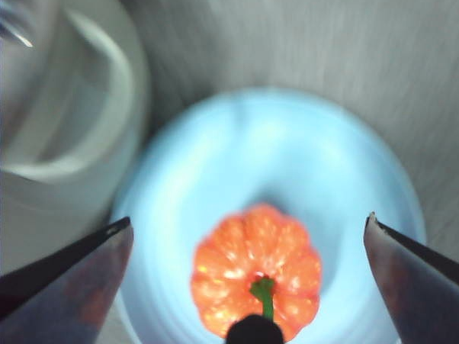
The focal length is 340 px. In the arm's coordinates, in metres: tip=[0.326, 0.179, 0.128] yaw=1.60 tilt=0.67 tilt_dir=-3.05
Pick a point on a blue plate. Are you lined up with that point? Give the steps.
Blue plate: pixel (284, 149)
Going straight down, the gripper lands at: (252, 237)
Offset right in the image ≈ 0.022 m
Offset up in the image ≈ 0.068 m
Image right, in the arm's axes = (cos(yaw), sin(yaw)) = (cos(1.60), sin(1.60)) = (-0.029, 1.000)
Image up, in the arm's axes = (-sin(yaw), cos(yaw)) = (-1.000, -0.029)
Move = offset right × image right + offset up × image up = 0.022 × (-0.029, 1.000) + 0.068 × (-1.000, -0.029) = (-0.069, 0.020) m
Goal = tip + move = (0.326, 0.179) + (-0.069, 0.020) = (0.257, 0.199) m
Length of the move = √((-0.069)² + 0.020²) = 0.072 m
Lined up (within 0.02 m)? 0.072 ≥ 0.02, so no
